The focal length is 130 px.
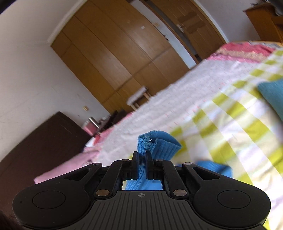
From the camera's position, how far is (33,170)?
0.826 m

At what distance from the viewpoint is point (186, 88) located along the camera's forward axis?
77.6cm

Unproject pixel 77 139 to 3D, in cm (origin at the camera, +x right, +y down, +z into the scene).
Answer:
(-77.1, 20.5, 144.1)

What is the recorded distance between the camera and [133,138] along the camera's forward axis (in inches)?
30.40

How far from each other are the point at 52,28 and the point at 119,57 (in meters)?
1.629

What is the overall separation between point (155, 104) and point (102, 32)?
180.6 cm

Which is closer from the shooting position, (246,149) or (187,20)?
(246,149)

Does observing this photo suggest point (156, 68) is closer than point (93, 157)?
No

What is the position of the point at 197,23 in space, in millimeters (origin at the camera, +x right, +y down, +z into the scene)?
(1102, -1941, 1875)

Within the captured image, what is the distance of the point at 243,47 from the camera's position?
593 mm

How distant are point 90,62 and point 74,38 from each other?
0.635 m

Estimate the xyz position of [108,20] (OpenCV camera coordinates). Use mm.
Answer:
(-555, -1716, 1699)

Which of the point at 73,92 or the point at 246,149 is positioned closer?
the point at 246,149

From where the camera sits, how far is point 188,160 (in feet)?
1.114

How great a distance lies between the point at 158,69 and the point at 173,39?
31.68 inches

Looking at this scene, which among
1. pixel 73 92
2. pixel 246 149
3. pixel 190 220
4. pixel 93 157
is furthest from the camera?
pixel 73 92

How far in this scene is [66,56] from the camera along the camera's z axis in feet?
6.812

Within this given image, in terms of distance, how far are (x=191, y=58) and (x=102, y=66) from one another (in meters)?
1.730

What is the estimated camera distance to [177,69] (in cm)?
201.4

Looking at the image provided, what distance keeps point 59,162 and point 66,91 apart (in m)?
1.268

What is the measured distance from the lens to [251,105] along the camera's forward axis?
0.283 m

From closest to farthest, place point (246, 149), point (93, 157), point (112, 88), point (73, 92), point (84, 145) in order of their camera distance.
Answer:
point (246, 149), point (93, 157), point (84, 145), point (73, 92), point (112, 88)

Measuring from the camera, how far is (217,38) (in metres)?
1.975
